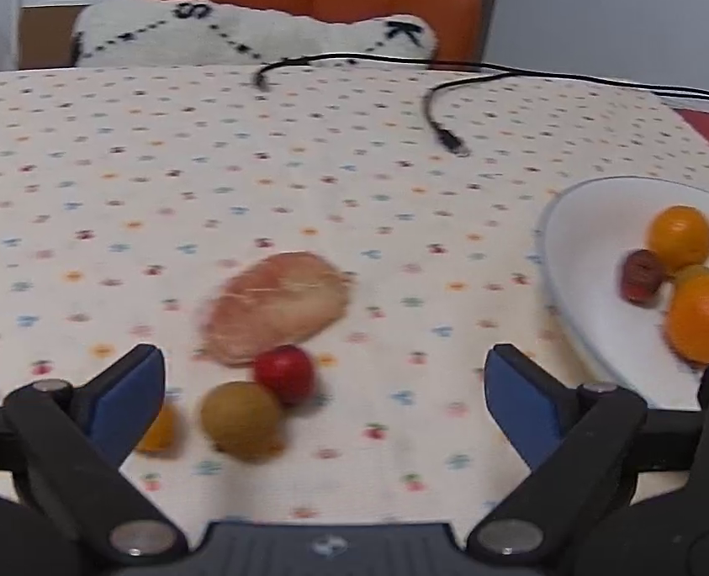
camera range to point x=367, y=172 (cm) = 37.5
point x=414, y=169 depth value (cm) = 38.5
distance from camera to point x=176, y=177 (cm) = 34.1
point x=670, y=306 depth estimate (cm) = 27.0
point x=503, y=460 distance to camera (cm) = 22.5
point x=441, y=109 distance to camera (cm) = 46.5
